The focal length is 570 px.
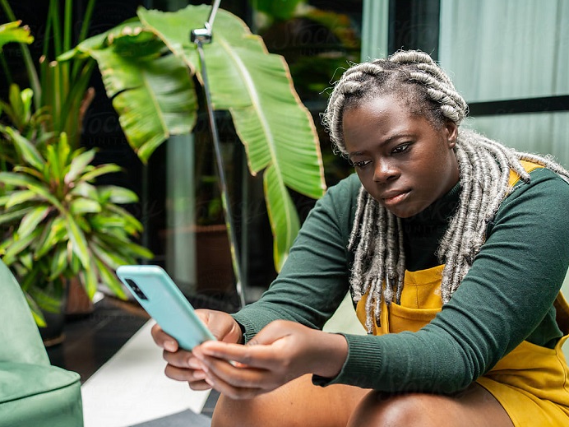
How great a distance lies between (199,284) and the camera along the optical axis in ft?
11.1

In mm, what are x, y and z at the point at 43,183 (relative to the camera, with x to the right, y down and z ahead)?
(-960, -121, 2263)

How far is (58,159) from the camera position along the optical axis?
88.2 inches

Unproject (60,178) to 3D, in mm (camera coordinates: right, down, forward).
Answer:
(-879, -135, 2231)

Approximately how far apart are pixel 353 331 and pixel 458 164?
0.60 metres

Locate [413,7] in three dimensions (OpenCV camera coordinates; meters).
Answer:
(0.49, -0.78, 2.17)

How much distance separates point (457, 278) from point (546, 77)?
1.15 metres

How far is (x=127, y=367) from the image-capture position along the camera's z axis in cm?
230

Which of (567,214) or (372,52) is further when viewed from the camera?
(372,52)

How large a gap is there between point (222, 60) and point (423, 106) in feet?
4.73

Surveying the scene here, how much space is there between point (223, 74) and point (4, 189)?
1018 millimetres

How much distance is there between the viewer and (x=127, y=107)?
2.32 meters

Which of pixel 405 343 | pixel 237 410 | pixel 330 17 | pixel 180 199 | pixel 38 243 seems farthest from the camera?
pixel 180 199

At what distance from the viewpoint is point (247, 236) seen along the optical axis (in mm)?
3151

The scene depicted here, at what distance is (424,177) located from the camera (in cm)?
90

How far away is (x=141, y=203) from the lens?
3.58 m

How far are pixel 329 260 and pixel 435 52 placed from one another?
4.31ft

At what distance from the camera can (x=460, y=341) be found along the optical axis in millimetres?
787

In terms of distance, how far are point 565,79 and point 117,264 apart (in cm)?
172

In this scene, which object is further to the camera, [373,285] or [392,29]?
[392,29]

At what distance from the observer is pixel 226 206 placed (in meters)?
2.03

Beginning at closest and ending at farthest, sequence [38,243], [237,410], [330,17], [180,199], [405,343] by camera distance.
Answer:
[405,343]
[237,410]
[38,243]
[330,17]
[180,199]

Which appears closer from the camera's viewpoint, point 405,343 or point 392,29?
point 405,343
